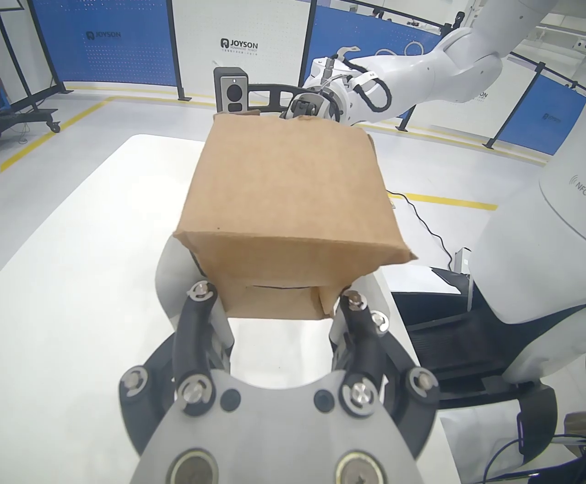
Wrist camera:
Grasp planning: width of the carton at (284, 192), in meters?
0.074 m.
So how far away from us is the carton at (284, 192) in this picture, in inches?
3.0 in.
